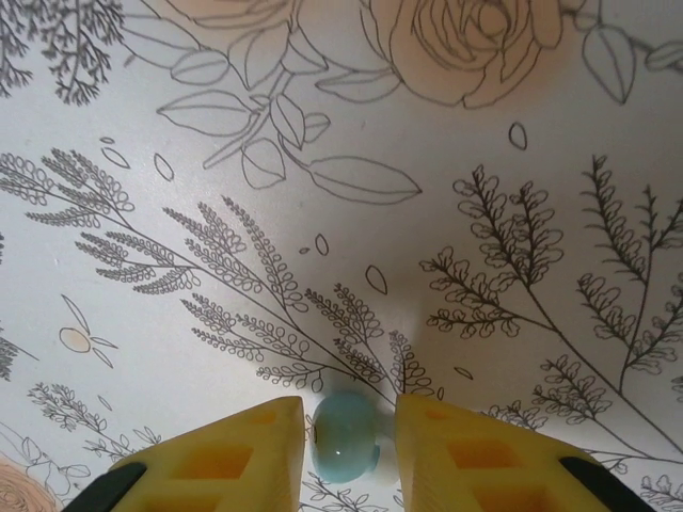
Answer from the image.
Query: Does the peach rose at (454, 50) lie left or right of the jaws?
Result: Easy: right.
